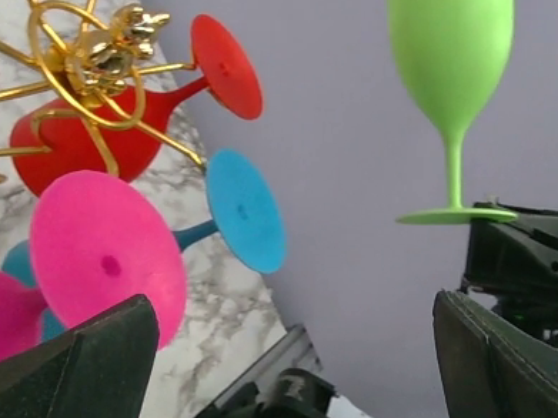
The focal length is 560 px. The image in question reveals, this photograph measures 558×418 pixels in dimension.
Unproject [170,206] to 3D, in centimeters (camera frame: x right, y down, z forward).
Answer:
(-15.0, -0.3, 79.4)

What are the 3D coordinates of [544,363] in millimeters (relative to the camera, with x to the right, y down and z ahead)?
(44, 26, 89)

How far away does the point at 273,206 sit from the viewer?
0.352 m

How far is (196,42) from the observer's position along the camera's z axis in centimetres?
35.4

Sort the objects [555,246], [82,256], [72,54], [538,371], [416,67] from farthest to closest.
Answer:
[555,246] > [416,67] > [72,54] > [82,256] > [538,371]

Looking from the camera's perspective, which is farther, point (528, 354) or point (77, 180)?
point (77, 180)

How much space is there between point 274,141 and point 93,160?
1.833 feet

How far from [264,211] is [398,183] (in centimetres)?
55.3

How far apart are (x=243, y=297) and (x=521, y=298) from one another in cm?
49.9

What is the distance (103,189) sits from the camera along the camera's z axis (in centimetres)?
23.0

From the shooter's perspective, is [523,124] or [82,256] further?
[523,124]

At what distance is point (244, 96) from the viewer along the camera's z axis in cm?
38.3

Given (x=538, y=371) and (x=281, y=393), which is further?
(x=281, y=393)

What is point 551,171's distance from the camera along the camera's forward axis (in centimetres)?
75.8

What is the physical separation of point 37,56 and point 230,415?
536mm

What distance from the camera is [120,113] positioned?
0.966ft

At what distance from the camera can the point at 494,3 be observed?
0.330m

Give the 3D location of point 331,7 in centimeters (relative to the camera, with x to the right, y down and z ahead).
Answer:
(8.2, -30.7, 86.2)

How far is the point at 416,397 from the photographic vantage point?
2.954 ft

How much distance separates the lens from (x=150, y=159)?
0.426 m

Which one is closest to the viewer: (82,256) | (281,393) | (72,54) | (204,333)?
(82,256)

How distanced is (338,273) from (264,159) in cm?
22.7

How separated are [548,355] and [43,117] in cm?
30.3
